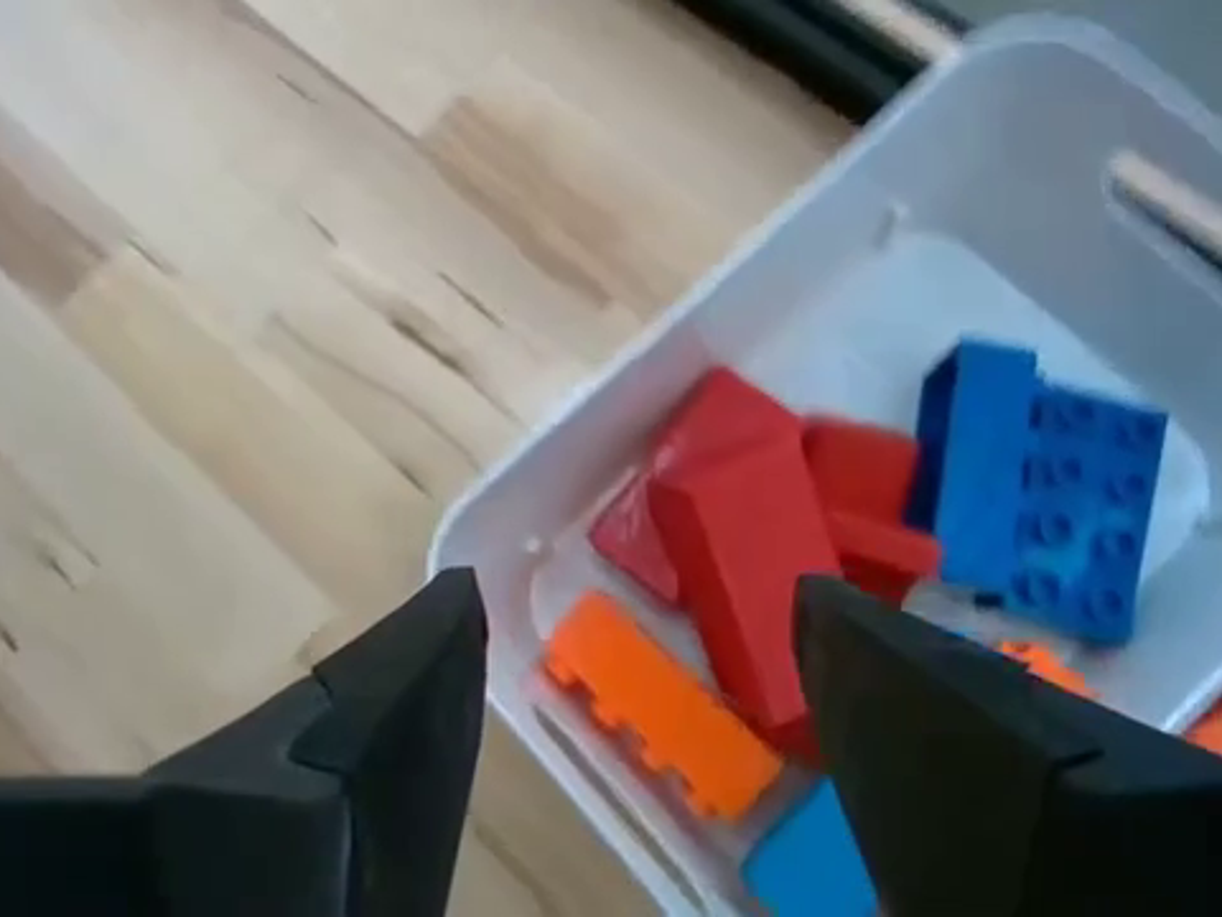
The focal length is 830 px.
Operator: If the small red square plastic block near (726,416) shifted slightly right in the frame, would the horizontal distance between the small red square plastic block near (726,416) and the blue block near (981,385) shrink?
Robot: yes
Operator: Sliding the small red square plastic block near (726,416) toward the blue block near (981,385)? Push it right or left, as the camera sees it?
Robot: right
